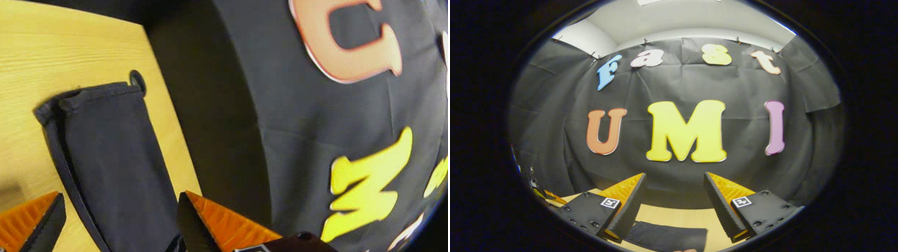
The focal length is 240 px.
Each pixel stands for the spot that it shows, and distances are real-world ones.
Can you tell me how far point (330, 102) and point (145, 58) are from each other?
453 millimetres

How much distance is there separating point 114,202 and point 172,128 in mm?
298

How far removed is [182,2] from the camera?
1.506 ft

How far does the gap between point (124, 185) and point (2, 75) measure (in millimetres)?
219

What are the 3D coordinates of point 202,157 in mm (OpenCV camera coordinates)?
(-53, 95, 615)

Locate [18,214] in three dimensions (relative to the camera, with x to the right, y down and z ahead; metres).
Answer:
(-0.097, 0.058, 0.076)

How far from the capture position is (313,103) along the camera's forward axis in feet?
1.709

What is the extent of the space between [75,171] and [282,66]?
1.488ft

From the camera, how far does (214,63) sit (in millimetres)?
506

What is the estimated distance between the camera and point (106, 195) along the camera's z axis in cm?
24.2

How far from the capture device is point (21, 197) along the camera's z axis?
0.444 feet

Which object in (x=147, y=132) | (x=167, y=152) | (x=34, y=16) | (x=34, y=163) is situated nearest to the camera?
(x=34, y=163)

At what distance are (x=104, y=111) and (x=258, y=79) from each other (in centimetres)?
34.3

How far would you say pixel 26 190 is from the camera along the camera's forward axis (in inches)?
5.58

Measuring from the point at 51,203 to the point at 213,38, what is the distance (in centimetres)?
47.6

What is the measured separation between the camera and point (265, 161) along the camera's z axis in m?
0.577

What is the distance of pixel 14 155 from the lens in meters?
0.137

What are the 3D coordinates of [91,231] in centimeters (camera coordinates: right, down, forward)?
(-13.2, 14.0, 20.6)

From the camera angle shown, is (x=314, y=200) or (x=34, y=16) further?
(x=314, y=200)

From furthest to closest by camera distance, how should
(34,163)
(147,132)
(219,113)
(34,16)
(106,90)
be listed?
(219,113) > (147,132) > (106,90) > (34,16) > (34,163)

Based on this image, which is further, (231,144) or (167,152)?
(231,144)

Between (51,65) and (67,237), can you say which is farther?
(51,65)

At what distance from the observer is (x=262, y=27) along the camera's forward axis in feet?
1.526
